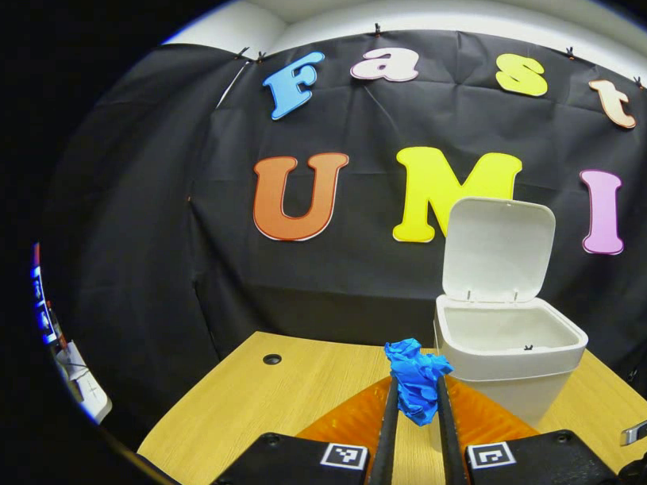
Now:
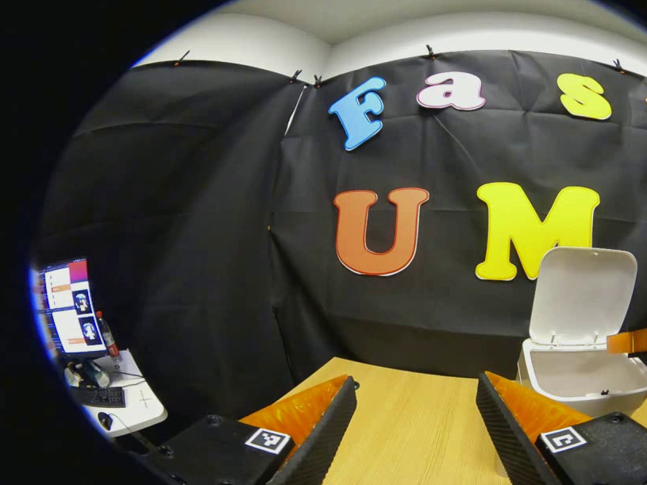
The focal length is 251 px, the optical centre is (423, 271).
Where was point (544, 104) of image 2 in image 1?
[478, 79]
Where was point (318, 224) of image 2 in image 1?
[237, 191]
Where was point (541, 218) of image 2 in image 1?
[460, 181]
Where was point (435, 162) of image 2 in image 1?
[358, 128]
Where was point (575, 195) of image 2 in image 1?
[496, 161]
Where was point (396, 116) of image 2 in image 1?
[327, 87]
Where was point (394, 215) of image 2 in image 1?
[313, 179]
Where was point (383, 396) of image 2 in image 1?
[305, 369]
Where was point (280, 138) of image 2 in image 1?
[211, 110]
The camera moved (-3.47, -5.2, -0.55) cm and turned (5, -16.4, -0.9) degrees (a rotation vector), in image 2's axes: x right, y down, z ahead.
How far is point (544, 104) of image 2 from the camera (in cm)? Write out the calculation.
Match in image 1: (478, 79)
Lens distortion: too large to triangulate
Depth ≈ 53.7 cm
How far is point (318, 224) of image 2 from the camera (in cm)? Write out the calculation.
Match in image 1: (237, 191)
Lens distortion: too large to triangulate
Depth ≈ 70.6 cm
